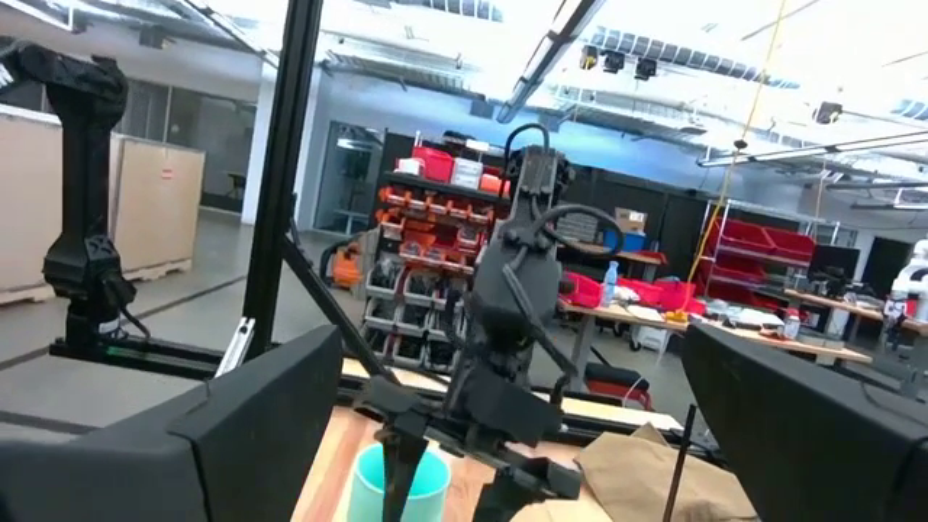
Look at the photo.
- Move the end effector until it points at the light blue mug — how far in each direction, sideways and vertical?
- To point right at the light blue mug, I need to shift 35 mm to the left and 276 mm down.
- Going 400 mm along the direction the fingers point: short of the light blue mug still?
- Nope
